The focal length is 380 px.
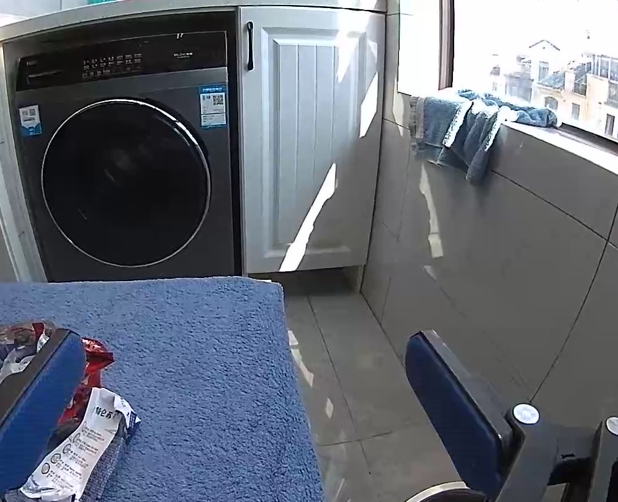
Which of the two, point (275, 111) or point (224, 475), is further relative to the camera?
point (275, 111)

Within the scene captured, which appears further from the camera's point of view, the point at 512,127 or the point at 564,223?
the point at 512,127

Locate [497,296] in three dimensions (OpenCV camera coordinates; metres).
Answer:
(0.351, 0.087, 0.641)

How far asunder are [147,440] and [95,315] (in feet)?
0.68

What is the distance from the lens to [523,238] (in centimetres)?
56.5

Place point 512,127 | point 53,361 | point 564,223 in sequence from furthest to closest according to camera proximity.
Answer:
point 512,127 → point 564,223 → point 53,361

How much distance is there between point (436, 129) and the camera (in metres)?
0.77

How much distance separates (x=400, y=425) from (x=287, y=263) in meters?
0.61

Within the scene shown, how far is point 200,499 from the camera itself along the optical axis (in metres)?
0.25

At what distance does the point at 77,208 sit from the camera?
0.91 meters

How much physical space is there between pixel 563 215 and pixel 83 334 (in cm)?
66.4

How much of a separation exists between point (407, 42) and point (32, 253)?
1.26m

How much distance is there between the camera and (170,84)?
2.717ft

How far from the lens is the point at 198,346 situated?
0.40 m

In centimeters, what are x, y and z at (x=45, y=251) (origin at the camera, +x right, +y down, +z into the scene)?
(-78.6, 1.2, 95.4)

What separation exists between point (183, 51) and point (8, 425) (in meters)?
0.95

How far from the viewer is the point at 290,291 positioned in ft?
4.32

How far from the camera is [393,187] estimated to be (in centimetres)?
104.2

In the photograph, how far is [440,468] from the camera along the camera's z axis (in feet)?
2.43

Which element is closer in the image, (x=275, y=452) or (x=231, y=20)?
(x=275, y=452)

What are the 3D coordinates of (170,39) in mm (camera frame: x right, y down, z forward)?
(-326, -521, 789)

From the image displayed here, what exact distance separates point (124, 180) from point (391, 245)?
0.76 meters

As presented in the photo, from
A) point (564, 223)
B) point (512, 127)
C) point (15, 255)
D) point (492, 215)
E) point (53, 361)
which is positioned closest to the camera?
point (53, 361)
